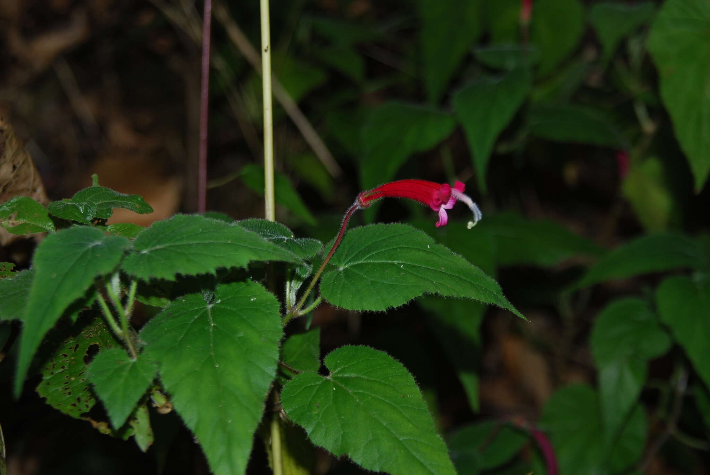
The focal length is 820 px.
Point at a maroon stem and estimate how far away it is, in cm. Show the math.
Location: (330, 253)
Edge pixels: (296, 311), (358, 196)
Size in the image = √((358 − 296)² + (311 − 196)²) = 131 px
Actual size ≈ 3.9 cm
Distance from the camera = focal length × actual size ÷ size in the image = 820 × 3.9 ÷ 131 = 24.4 cm
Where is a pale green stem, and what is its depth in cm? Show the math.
Location: (123, 319)
Edge pixels: (109, 282), (134, 358)
Size in the image = √((134 − 109)² + (358 − 282)²) = 80 px
Actual size ≈ 2.1 cm
Distance from the camera = focal length × actual size ÷ size in the image = 820 × 2.1 ÷ 80 = 21.5 cm
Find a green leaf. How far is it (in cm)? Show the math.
Location: (401, 271)
Edge pixels: (330, 264), (495, 281)
Size in the image = √((495 − 330)² + (281 − 264)²) = 166 px
Actual size ≈ 4.6 cm
Distance from the camera = focal length × actual size ÷ size in the image = 820 × 4.6 ÷ 166 = 22.7 cm
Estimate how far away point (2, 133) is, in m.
0.27
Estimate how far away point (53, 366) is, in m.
0.23
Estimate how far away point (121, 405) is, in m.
0.20
